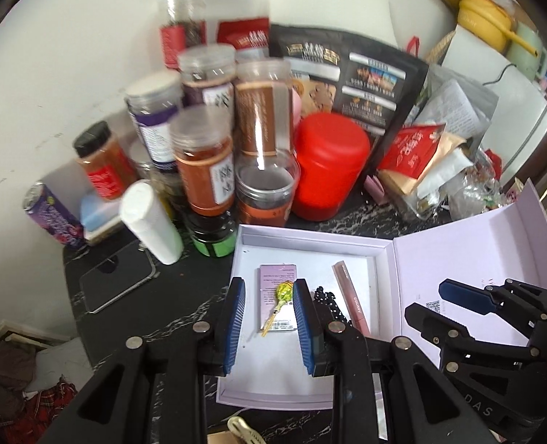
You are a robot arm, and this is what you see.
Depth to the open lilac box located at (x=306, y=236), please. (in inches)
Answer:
Around 11.8 inches
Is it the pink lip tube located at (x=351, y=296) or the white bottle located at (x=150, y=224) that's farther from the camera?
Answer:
The pink lip tube
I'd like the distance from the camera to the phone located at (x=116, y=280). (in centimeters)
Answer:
Around 27.5 centimeters
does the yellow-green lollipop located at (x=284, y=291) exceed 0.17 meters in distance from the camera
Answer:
Yep
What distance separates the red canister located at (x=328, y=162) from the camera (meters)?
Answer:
Around 0.251 meters
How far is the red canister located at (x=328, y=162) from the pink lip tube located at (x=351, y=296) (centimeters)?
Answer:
Around 18.5 centimeters
